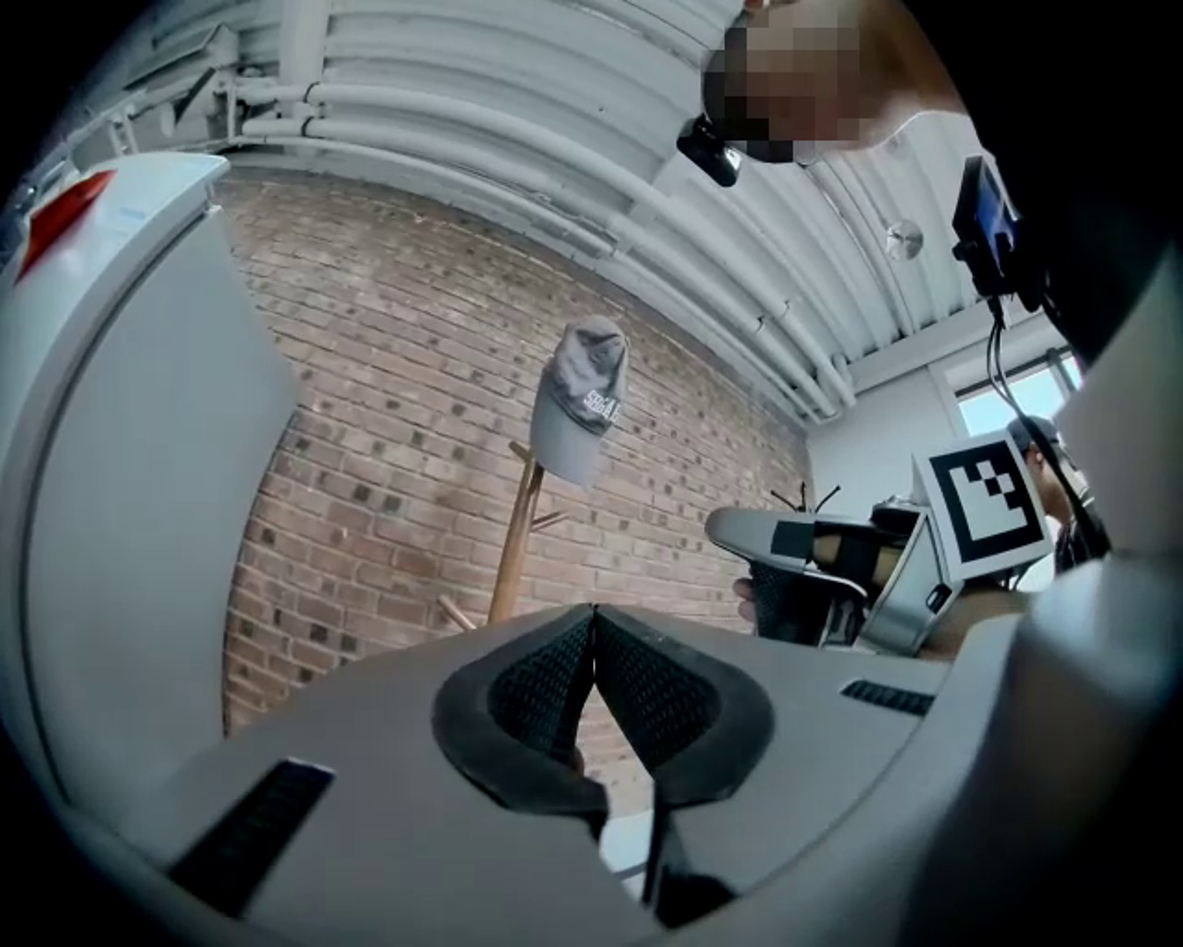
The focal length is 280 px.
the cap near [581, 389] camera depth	36.5 centimeters
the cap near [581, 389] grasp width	11.4 centimeters
